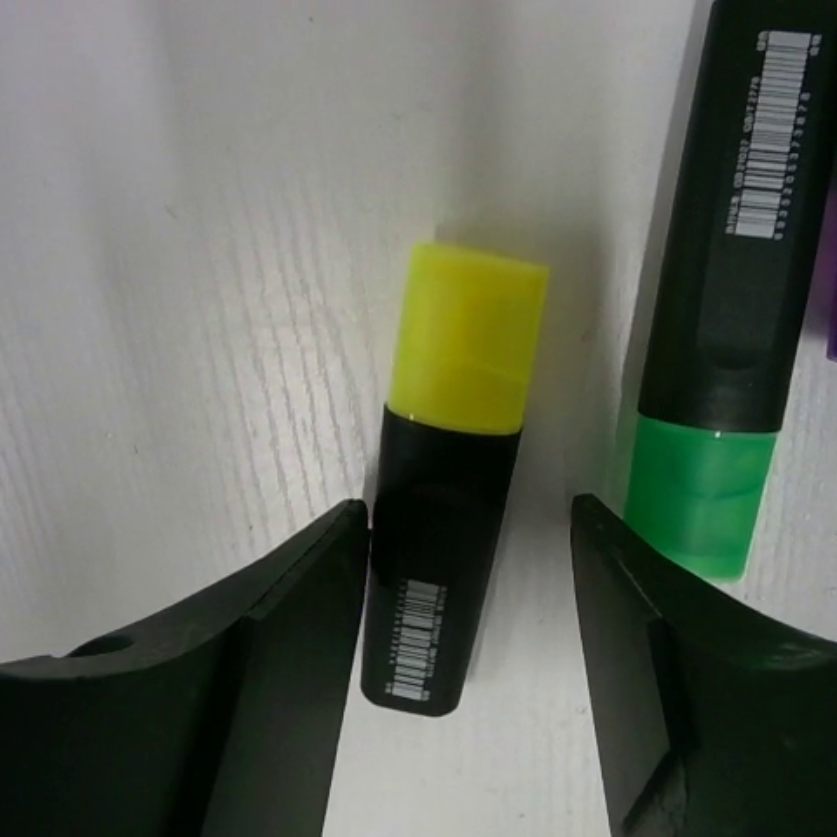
To line the gripper up with the yellow-capped marker located at 452,419, it needs to move 0.1 inches to the left.
The gap from the gripper tips to the green-capped highlighter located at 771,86 is around 3.8 inches.
The distance separating the yellow cap from the fingertips is 1.9 inches.
